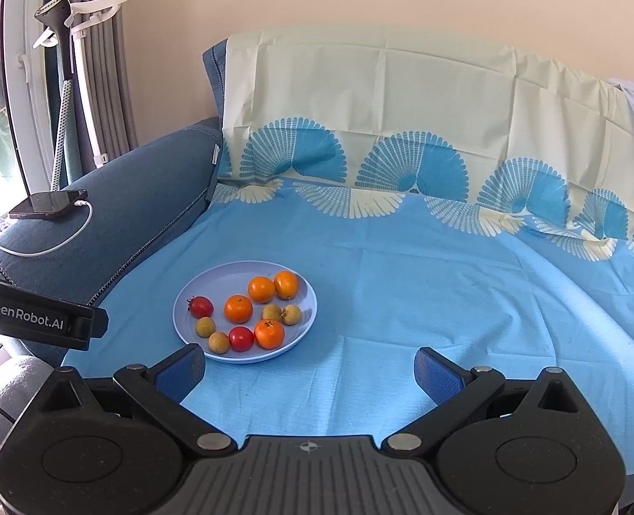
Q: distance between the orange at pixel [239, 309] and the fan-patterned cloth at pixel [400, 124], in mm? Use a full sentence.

The actual distance between the orange at pixel [239, 309] and the fan-patterned cloth at pixel [400, 124] is close to 526 mm.

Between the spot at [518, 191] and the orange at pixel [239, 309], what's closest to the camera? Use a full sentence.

Depth-wise, of the spot at [518, 191] and the orange at pixel [239, 309], the nearer is the orange at pixel [239, 309].

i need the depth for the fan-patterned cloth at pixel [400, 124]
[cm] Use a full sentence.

From where the picture was taken, the fan-patterned cloth at pixel [400, 124] is about 65.8 cm away.

